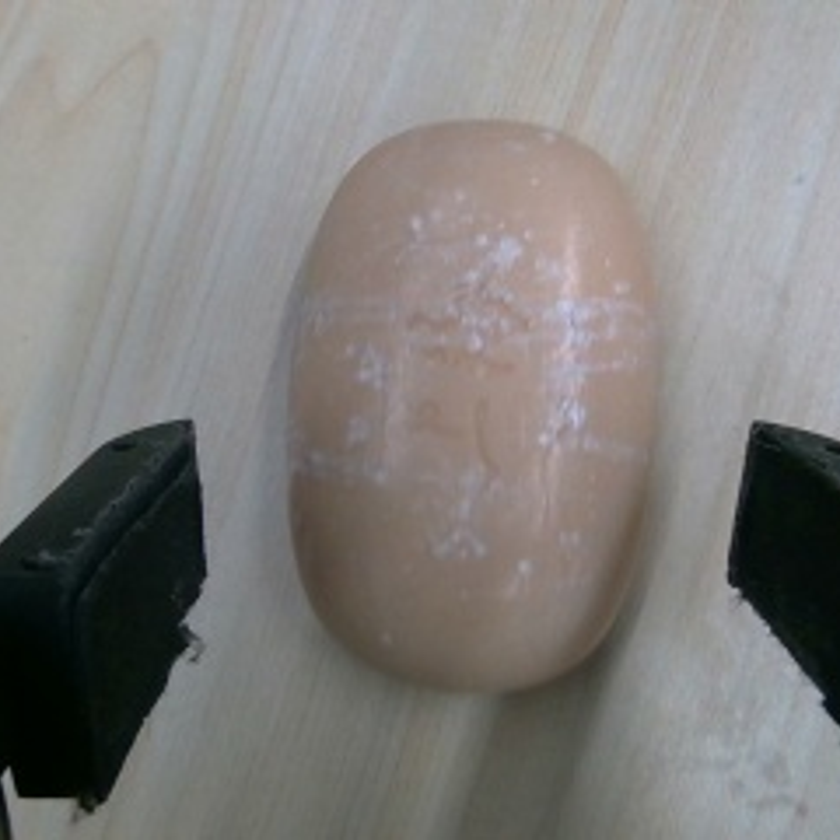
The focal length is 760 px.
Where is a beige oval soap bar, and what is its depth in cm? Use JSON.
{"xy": [470, 383], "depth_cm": 11.2}
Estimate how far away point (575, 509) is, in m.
0.111
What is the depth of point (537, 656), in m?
0.115
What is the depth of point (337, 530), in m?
0.115
